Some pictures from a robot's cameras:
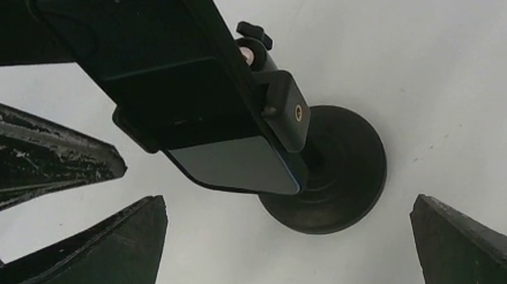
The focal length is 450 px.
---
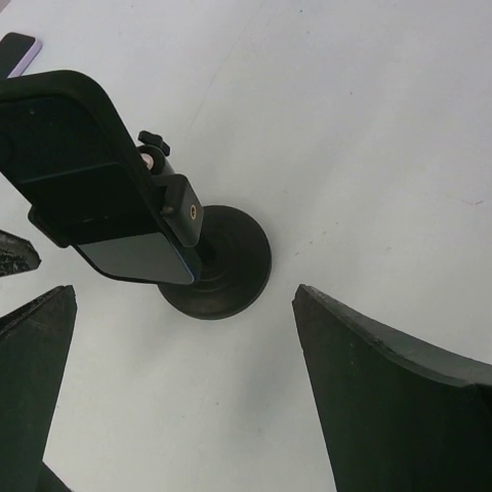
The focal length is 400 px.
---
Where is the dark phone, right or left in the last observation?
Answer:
Left.
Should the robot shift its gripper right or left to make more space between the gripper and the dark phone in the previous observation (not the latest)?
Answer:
Right.
